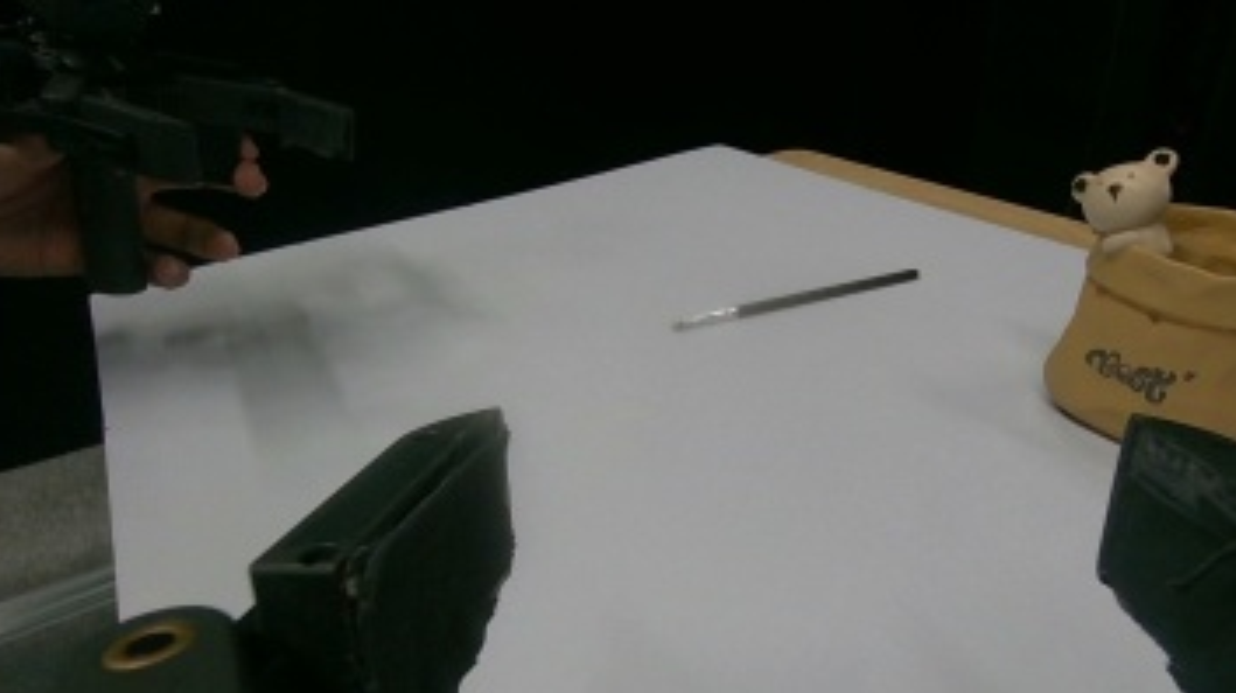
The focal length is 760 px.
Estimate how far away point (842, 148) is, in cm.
162.3
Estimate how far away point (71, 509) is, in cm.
141.4
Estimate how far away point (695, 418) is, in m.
0.332
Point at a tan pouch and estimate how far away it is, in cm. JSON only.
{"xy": [1181, 341], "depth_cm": 26.1}
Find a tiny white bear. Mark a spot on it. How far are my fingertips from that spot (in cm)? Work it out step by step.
Where the fingertips would meet: at (790, 478), depth ≈ 11.2 cm
Tiny white bear: at (1125, 194), depth ≈ 25.9 cm
Ahead = object depth - fingertip depth = 25.9 - 11.2 = 14.7 cm
Right of the fingertips ≈ 12.7 cm
Down from the fingertips ≈ -8.6 cm
Total distance = √(ahead² + right² + down²) = √(14.7² + 12.7² + (-8.6)²) = 21.2 cm
